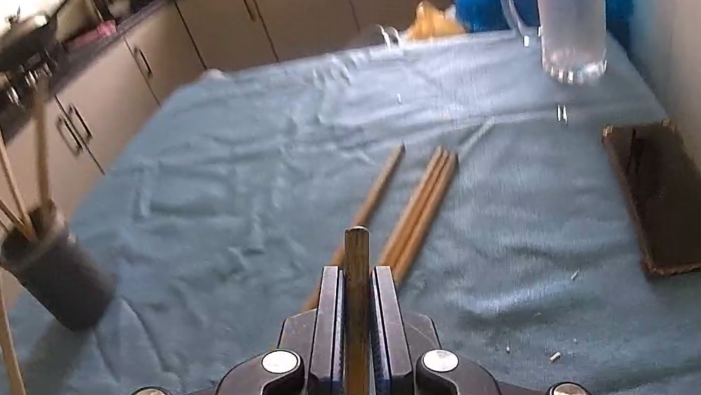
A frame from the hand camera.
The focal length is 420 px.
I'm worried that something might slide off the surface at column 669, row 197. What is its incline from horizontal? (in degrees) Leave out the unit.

4

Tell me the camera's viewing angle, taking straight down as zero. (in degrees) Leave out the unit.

49

